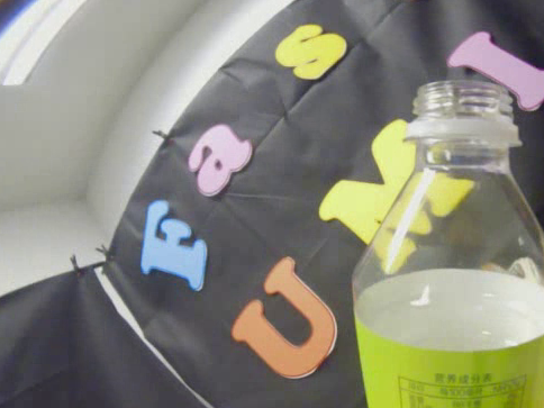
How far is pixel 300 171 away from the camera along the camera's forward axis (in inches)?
36.09

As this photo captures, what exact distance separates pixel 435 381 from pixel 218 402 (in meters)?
1.070

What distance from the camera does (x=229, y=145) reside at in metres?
1.058

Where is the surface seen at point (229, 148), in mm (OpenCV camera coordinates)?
(-137, -183, 1055)

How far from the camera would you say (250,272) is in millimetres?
966

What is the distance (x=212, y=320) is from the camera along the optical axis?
101.6cm

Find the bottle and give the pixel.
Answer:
(458, 319)

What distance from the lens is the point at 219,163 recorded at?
107.0cm

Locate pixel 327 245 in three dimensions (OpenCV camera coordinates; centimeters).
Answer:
(13.4, 11.4, 85.2)

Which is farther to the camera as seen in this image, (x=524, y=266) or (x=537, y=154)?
(x=537, y=154)

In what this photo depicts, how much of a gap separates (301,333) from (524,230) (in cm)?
86.0

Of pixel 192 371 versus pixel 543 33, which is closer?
pixel 543 33

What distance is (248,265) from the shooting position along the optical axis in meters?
0.970

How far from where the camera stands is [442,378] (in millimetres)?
68

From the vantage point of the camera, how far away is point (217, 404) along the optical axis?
0.930 m

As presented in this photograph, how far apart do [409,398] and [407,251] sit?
0.044 meters

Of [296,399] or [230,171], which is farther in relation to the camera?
[230,171]

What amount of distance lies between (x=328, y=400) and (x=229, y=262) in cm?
49.4
